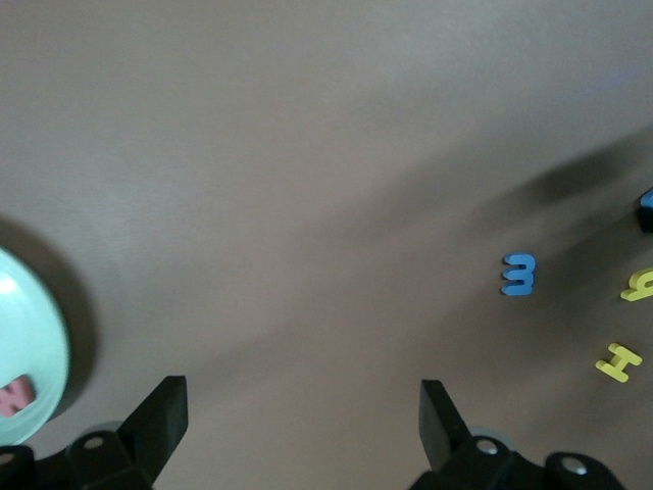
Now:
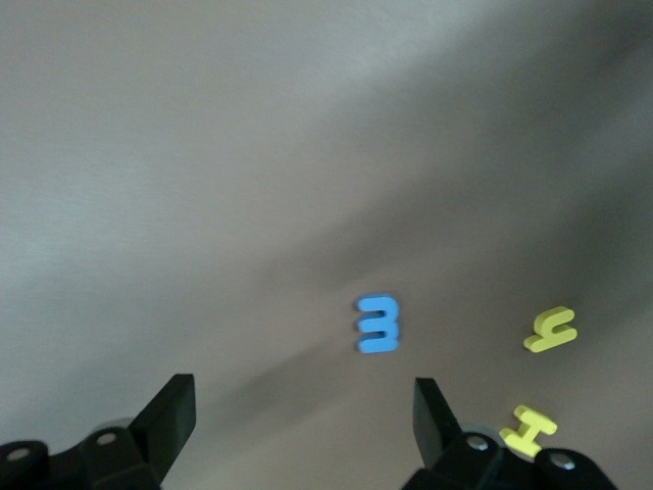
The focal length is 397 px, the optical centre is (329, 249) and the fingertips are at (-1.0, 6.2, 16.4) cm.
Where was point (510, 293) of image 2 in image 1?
[614, 255]
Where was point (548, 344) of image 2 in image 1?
[641, 295]
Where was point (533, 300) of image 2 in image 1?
[631, 260]
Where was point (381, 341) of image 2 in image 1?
[520, 287]
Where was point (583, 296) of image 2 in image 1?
out of view
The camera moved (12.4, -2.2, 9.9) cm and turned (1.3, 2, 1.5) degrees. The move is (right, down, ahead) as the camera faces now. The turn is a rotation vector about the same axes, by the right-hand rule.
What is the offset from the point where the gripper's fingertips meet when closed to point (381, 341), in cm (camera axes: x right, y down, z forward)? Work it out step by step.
Same point in image 1: (520, 287)
Lens distortion: small
With the camera's turn undone = (520, 287) rotated by (-1.3, -2, -1.5) degrees = (505, 291)
Shift in x = 505 − 381 = 124 px
Pixels from centre = 505 − 329 = 176 px
Depth = (focal length × move right − pixels from centre × move ahead) ÷ shift = (397 × 12.4 − 176 × 9.9) ÷ 124 = (4922.8 − 1742.4) ÷ 124 = 3180.4 ÷ 124 = 25.6 cm
Right of the camera = (x − centre x) × depth ÷ focal length = (381 − 329) × 25.6 ÷ 397 = 3.4 cm
Down from the camera = (y − centre y) × depth ÷ focal length = (341 − 249) × 25.6 ÷ 397 = 5.9 cm
Offset = (right, down, depth) − fingertips = (3.4, 5.9, 25.6) − (-1.0, 6.2, 16.4) = (4.4, -0.3, 9.2) cm
Is that point where the fingertips would close? no
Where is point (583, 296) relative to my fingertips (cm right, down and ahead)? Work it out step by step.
Same point in image 1: out of view, so can't triangulate
Depth by eye ≈ 27.1 cm
Right of the camera ≈ 17.5 cm
Down from the camera ≈ 3.3 cm
Offset = (right, down, depth) − fingertips = (17.5, 3.3, 27.1) − (-1.0, 6.2, 16.4) = (18.5, -2.9, 10.7) cm
Is that point where the fingertips would close? no
